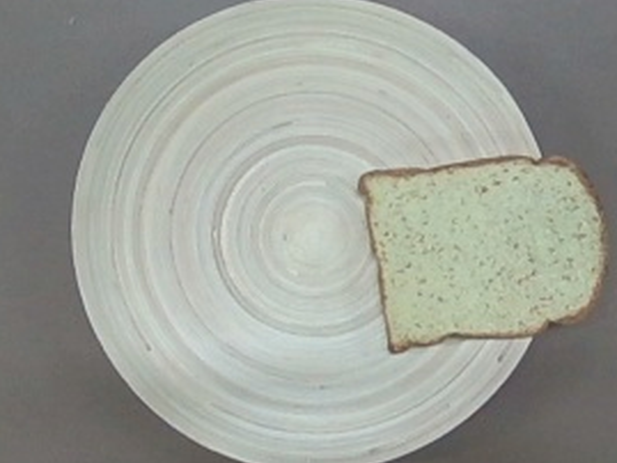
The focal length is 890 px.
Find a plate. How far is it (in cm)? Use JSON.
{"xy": [225, 267], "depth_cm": 58.0}
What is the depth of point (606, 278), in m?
0.596
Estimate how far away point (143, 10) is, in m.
0.563
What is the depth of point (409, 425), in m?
0.581
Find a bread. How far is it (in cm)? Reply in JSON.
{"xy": [489, 246], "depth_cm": 53.7}
